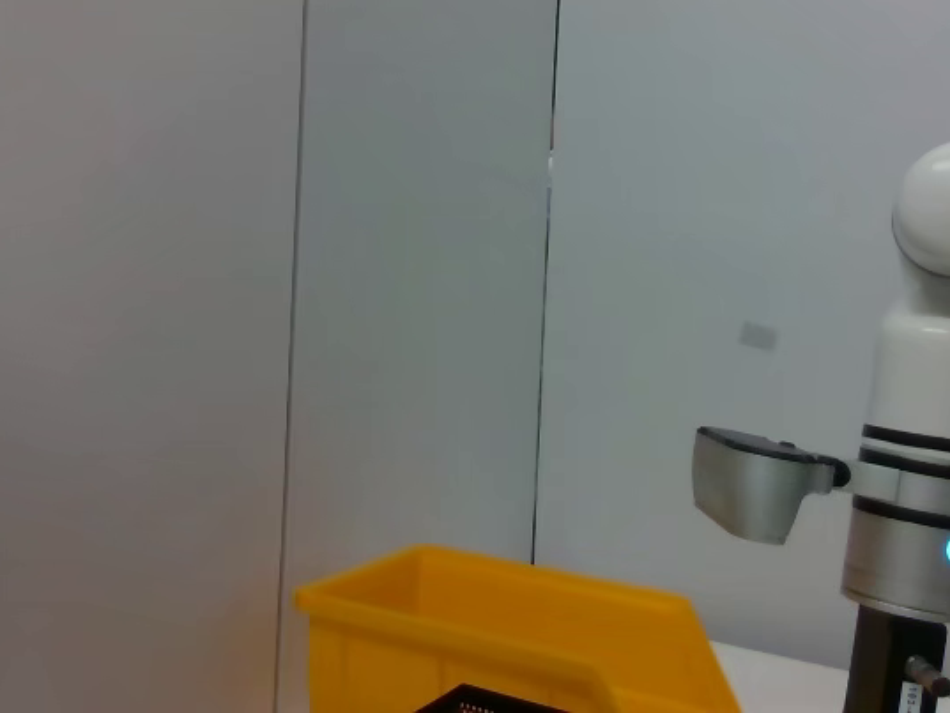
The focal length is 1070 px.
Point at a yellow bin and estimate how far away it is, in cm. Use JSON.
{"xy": [420, 623], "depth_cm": 56.4}
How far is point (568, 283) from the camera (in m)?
1.048
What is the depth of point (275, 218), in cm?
65.9
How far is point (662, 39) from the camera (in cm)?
101.0
